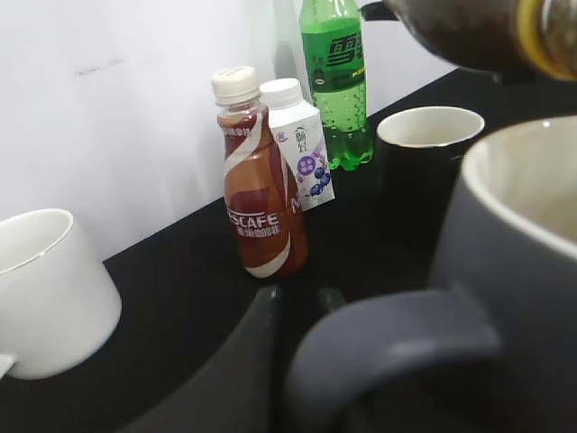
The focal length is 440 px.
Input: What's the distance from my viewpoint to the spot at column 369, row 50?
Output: Approx. 23.8 in.
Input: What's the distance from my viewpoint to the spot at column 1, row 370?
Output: Approx. 11.2 in.
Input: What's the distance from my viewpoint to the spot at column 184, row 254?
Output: Approx. 16.0 in.
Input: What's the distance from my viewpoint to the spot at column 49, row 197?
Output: Approx. 15.0 in.
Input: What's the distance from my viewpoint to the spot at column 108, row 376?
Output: Approx. 11.6 in.
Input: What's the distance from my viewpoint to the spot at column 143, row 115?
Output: Approx. 16.4 in.
